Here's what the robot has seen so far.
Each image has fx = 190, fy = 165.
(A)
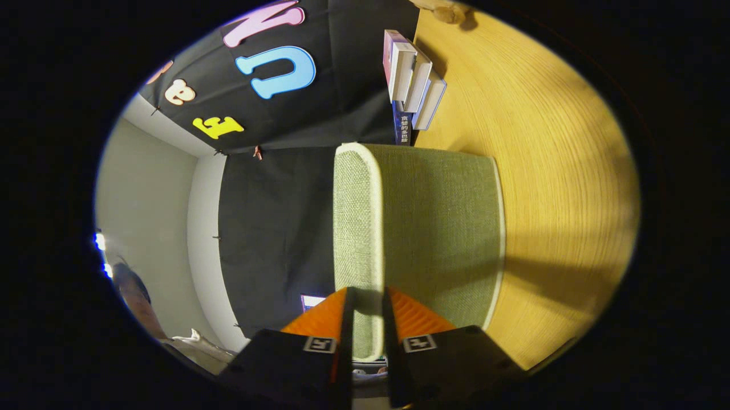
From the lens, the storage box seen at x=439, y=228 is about 6.4 in away.
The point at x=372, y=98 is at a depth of 28.2 in.
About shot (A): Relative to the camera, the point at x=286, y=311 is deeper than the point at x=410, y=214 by 38.0 in.
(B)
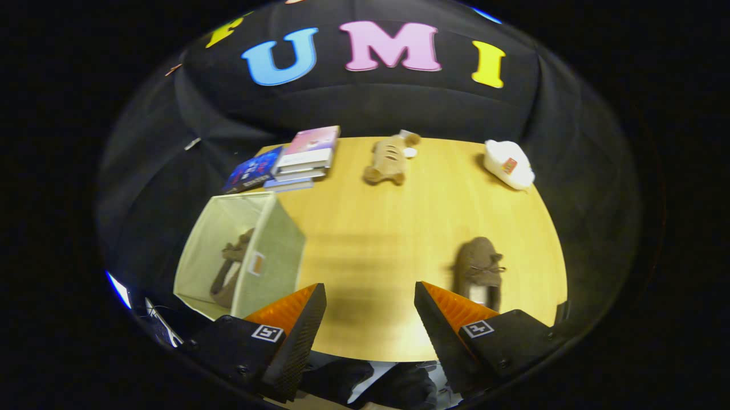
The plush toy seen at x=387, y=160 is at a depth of 19.5 in.
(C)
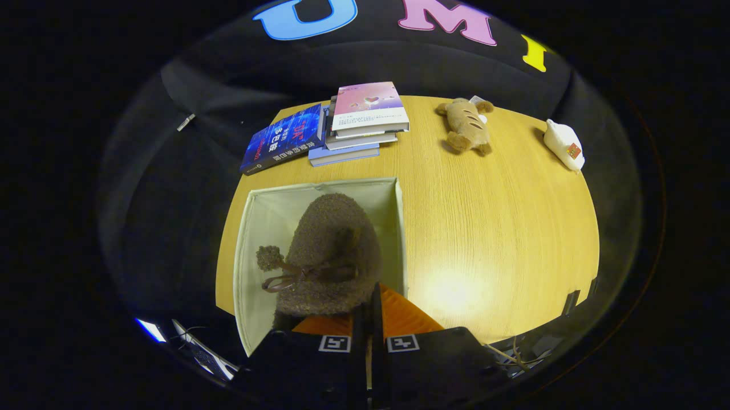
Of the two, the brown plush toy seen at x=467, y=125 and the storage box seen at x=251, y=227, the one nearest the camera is the storage box.
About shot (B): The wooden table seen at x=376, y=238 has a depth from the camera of 16.3 in.
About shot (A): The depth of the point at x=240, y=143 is 41.8 in.
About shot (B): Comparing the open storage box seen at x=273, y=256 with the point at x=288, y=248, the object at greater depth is the point at x=288, y=248.
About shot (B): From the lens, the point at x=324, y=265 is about 15.1 in away.
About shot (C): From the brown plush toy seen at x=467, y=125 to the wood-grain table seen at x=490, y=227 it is 10.7 in.
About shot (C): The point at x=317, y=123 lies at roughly 15.2 in from the camera.
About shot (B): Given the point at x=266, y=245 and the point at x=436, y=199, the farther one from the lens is the point at x=436, y=199.
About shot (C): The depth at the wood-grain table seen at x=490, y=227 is 12.6 in.
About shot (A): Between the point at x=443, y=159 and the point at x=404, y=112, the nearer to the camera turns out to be the point at x=443, y=159.
